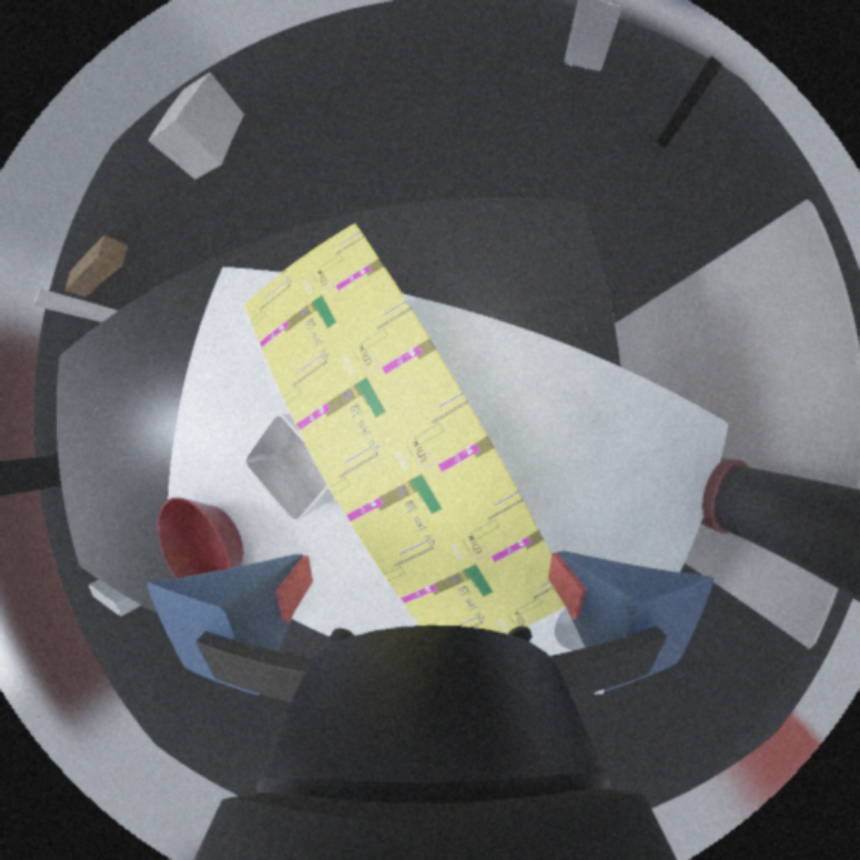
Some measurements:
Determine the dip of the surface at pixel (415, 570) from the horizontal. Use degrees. 0°.
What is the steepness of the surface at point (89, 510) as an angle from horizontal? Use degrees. 0°.
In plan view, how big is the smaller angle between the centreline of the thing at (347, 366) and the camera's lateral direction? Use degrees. 60°.
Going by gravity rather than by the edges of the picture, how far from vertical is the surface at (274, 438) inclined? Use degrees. 0°.
